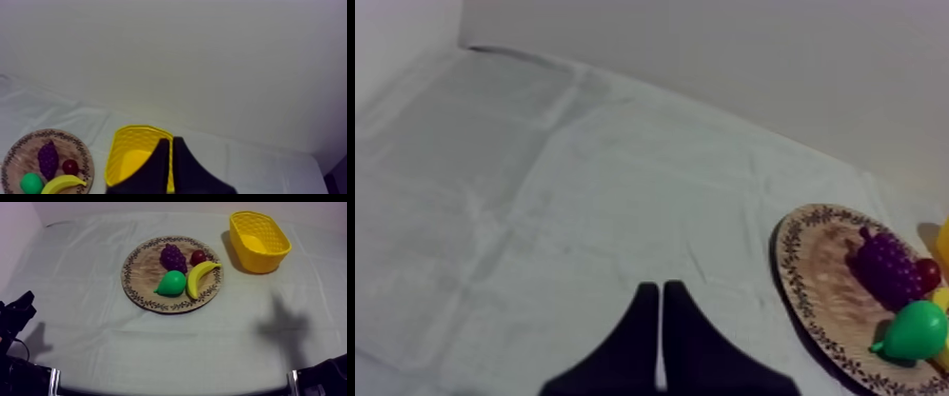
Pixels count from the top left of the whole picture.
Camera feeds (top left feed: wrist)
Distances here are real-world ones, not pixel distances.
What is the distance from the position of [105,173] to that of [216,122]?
0.43 meters

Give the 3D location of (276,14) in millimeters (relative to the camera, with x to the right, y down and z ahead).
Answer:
(270, -230, 471)

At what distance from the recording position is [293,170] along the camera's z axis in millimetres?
663

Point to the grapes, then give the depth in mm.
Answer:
[48,159], 453 mm

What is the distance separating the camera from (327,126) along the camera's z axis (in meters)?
0.66

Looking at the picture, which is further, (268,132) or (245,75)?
(268,132)

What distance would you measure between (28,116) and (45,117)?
3.04 inches

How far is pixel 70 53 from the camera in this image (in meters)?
0.61

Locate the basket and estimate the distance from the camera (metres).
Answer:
[127, 150], 0.581 metres

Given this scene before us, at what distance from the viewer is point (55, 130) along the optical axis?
573 mm

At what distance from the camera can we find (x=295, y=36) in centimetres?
49.7

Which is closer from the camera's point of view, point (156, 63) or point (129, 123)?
point (156, 63)

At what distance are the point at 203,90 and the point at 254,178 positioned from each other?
347 mm

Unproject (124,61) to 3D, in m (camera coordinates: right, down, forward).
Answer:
(-0.173, -0.114, 0.613)

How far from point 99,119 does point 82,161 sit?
0.614 ft

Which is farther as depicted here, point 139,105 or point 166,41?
point 139,105

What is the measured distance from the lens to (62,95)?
2.337 feet

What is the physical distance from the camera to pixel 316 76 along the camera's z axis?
55.6cm

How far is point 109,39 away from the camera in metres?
0.57
